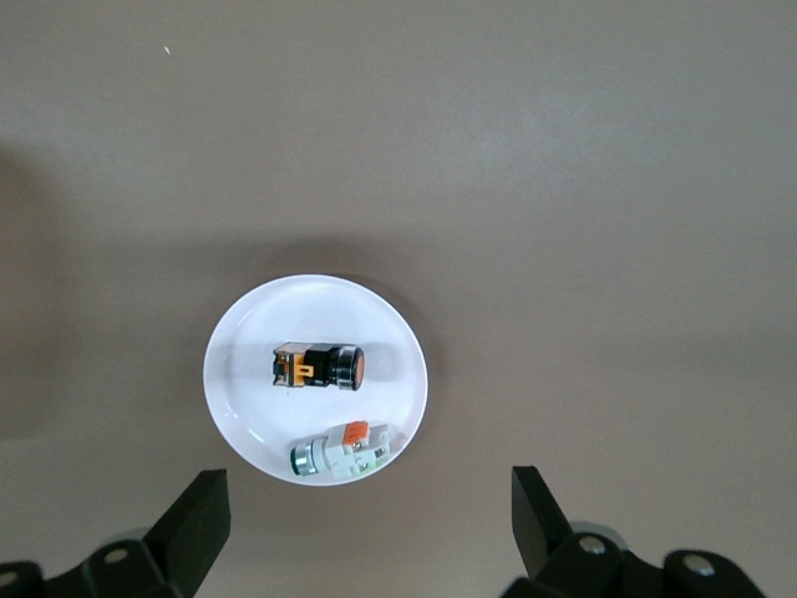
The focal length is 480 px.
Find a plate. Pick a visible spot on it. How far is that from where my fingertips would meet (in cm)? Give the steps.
Where the fingertips would meet: at (369, 476), depth ~ 16.4 cm
Plate: at (264, 420), depth ~ 41.7 cm
Forward = object depth - fingertip depth = 41.7 - 16.4 = 25.3 cm
Right of the fingertips ~ -10.8 cm
Down from the fingertips ~ 4.4 cm
Straight-line distance = sqrt(forward**2 + right**2 + down**2) = sqrt(25.3**2 + (-10.8)**2 + 4.4**2) = 27.9 cm
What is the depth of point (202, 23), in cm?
35.4
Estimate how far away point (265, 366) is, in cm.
40.7
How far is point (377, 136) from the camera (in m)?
0.368
